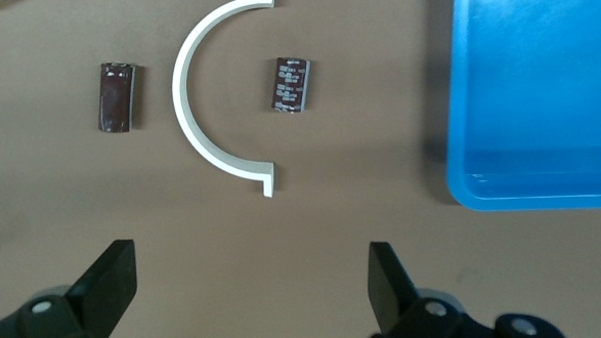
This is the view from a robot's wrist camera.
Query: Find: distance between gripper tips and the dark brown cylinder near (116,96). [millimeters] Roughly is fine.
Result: 247 millimeters in a straight line.
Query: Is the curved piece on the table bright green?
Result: No, it's white.
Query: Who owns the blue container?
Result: I can't tell from the photo who owns it.
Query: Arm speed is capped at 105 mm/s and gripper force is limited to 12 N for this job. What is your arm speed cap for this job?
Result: My arm speed is capped at 105 mm/s.
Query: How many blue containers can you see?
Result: There is one blue container in view.
